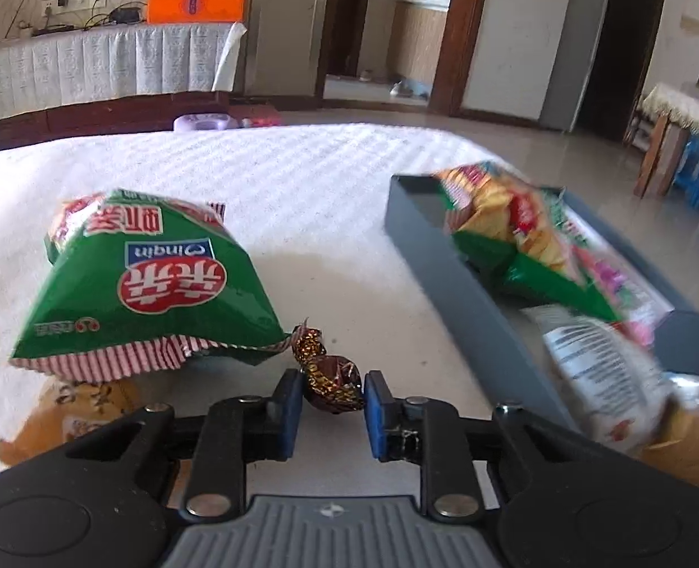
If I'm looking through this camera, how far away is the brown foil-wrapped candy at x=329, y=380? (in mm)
I'd estimate 135 mm.
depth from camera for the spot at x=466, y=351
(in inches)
8.2 in, roughly.
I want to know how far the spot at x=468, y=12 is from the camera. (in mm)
Its depth is about 2123 mm.
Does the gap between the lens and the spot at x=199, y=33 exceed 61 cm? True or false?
True
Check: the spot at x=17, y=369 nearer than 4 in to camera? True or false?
False
